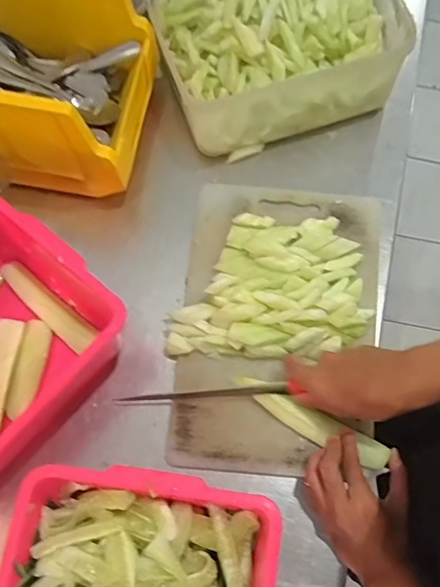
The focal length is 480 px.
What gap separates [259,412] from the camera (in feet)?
1.701

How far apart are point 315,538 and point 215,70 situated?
58.0cm

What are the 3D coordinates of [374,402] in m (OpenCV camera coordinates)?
(0.144, 0.103, 0.429)

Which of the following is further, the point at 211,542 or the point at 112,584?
the point at 211,542

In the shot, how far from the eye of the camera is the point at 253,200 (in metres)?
0.638

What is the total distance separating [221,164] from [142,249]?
153mm

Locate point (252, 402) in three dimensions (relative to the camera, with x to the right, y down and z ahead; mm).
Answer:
(36, 124, 521)

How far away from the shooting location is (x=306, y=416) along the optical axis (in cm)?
50.7

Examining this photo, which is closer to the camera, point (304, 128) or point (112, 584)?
point (112, 584)

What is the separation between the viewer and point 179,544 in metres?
0.414

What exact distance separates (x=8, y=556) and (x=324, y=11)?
69.3cm

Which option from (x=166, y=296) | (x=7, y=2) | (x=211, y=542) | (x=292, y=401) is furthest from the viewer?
(x=7, y=2)

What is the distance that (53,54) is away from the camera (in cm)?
71.6

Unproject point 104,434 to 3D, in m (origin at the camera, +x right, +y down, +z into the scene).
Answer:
(-0.130, 0.163, 0.535)

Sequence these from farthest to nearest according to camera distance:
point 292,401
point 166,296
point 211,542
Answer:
point 166,296
point 292,401
point 211,542

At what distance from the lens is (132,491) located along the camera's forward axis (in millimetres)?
422

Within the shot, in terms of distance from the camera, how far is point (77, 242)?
0.628 m

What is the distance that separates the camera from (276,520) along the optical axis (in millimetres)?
400

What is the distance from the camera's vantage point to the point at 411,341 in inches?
57.65

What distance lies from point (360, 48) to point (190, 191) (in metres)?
0.275

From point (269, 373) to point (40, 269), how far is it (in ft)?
0.985

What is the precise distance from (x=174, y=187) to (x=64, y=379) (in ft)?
0.911

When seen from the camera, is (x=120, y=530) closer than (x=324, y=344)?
Yes
